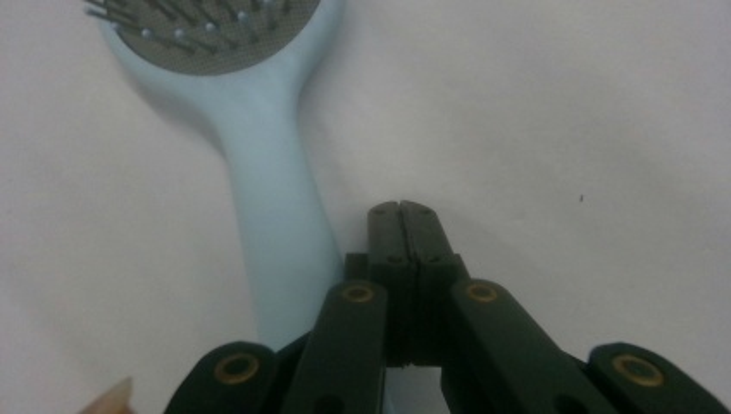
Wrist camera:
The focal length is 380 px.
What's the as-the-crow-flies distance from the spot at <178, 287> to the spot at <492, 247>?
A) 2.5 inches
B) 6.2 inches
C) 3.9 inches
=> C) 3.9 inches
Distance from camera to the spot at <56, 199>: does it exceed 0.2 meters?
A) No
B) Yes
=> A) No
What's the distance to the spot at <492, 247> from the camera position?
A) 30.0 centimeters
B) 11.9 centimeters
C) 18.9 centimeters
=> B) 11.9 centimeters
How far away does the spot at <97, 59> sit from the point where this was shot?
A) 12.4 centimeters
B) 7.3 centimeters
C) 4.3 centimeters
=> A) 12.4 centimeters
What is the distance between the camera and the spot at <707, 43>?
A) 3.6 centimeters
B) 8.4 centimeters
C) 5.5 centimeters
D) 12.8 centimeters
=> D) 12.8 centimeters
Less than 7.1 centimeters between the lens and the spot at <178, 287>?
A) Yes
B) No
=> B) No
